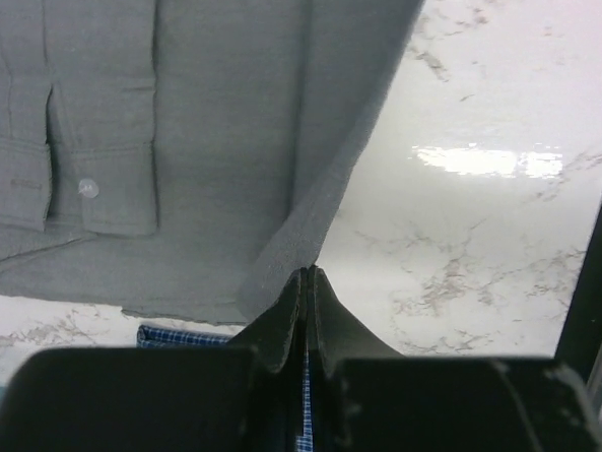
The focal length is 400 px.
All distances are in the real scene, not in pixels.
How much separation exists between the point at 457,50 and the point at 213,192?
0.498 ft

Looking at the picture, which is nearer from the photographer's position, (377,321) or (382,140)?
(382,140)

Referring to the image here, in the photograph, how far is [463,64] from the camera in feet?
0.64

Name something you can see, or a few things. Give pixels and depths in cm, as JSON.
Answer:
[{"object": "cloth", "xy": [184, 134], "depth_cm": 22.7}, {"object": "blue strip", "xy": [180, 336], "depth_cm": 27.5}]

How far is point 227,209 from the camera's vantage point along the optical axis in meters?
0.24

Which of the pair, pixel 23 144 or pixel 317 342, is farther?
pixel 23 144

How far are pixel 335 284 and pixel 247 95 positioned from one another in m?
0.12

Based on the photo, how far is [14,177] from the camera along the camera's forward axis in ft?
0.83

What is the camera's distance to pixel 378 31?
194 mm

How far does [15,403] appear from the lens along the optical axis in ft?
0.10

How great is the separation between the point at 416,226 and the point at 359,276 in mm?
47

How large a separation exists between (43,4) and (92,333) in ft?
0.69

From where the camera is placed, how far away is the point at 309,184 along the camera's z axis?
0.740 feet

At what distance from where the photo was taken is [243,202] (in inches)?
9.35

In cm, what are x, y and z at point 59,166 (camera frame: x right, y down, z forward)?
(-14.8, -3.7, 24.6)

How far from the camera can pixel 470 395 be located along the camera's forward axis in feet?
0.10

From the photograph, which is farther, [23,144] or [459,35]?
[23,144]

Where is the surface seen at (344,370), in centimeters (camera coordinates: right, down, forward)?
(0.4, 1.3, 3.5)
